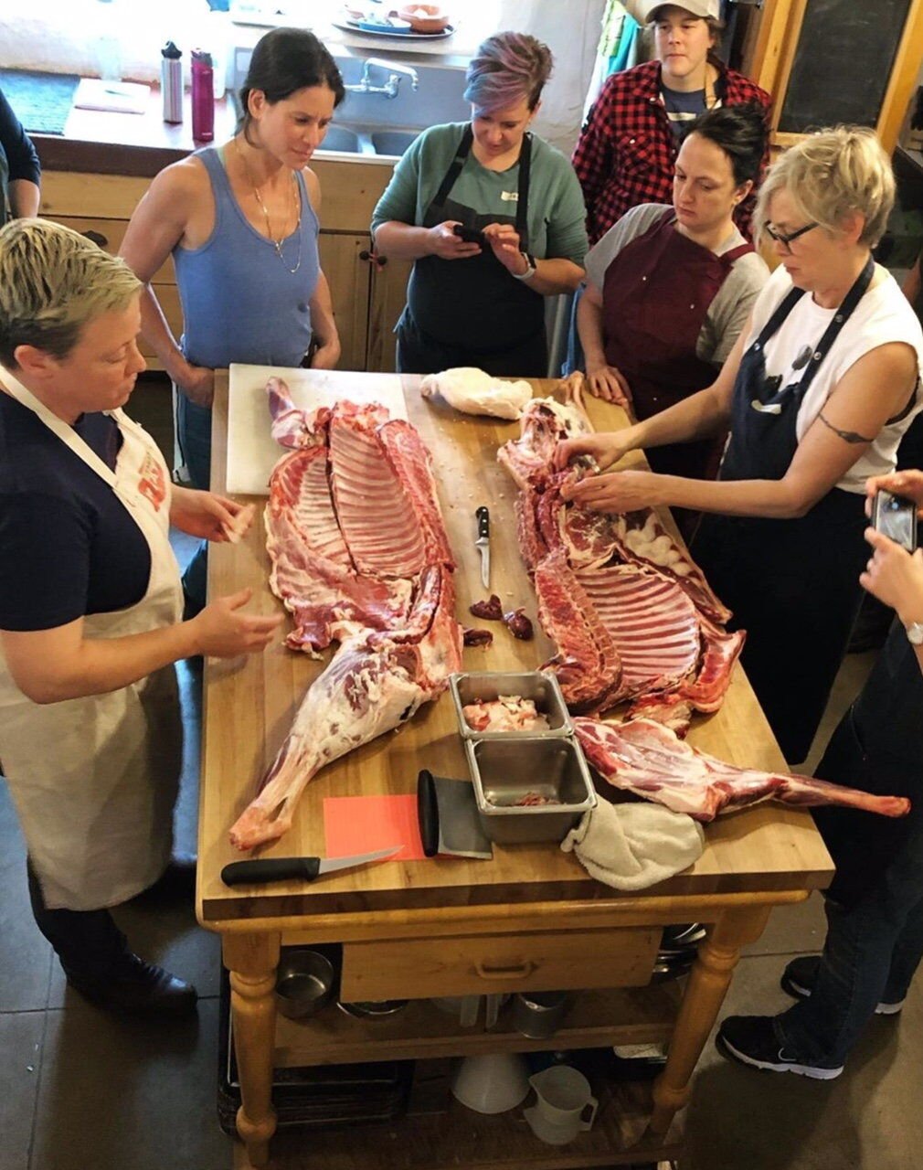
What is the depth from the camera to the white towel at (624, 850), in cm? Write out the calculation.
Opposite edges: (561, 843), (705, 843)
True span across the view ≈ 21.2 cm
Span in the image = 705 - 561 = 144 px
Focal length ≈ 1040 px
Depth = focal length * true span / span in the image = 1040 * 21.2 / 144 = 153.1 cm
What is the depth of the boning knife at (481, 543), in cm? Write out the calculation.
Opposite edges: (482, 506), (484, 588)
True span across the view ≈ 17.4 cm
Span in the image = sqrt((484 - 482)^2 + (588 - 506)^2) = 82 px
Depth = focal length * true span / span in the image = 1040 * 17.4 / 82 = 220.7 cm
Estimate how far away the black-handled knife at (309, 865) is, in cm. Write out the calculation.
Opposite edges: (220, 873), (389, 860)
True span across the view ≈ 23.8 cm
Span in the image = sqrt((389 - 220)^2 + (873 - 860)^2) = 169 px
Depth = focal length * true span / span in the image = 1040 * 23.8 / 169 = 146.5 cm
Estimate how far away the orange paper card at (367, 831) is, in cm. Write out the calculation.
Opposite edges: (323, 826), (419, 826)
True span across the view ≈ 14.4 cm
Span in the image = 419 - 323 = 96 px
Depth = focal length * true span / span in the image = 1040 * 14.4 / 96 = 156.0 cm
